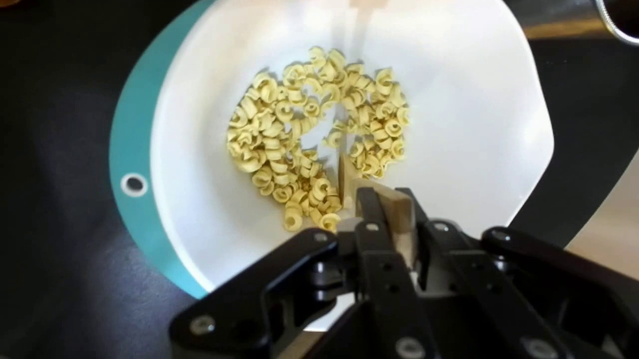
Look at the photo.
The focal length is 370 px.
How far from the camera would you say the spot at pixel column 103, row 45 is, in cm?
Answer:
32.8 cm
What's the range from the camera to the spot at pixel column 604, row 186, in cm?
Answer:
58.6 cm
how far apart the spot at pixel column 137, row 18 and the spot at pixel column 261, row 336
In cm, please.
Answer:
34.0 cm
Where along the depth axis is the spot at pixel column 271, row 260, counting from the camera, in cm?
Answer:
10.9 cm
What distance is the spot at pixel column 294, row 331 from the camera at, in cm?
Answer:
10.9 cm
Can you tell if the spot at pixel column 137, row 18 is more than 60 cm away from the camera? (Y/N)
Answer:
N
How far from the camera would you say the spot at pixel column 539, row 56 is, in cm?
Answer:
47.5 cm
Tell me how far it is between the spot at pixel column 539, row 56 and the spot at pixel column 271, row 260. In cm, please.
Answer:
50.6 cm
